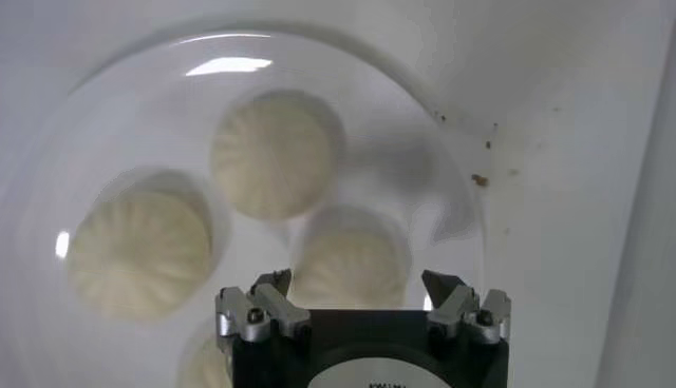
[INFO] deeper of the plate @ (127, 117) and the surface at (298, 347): The plate @ (127, 117)
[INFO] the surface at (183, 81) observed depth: 22.3 centimeters
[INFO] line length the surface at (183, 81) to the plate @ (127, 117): 4.1 centimeters
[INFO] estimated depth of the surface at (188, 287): 21.4 centimeters
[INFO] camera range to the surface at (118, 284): 19.1 centimeters
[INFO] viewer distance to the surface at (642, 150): 30.1 centimeters
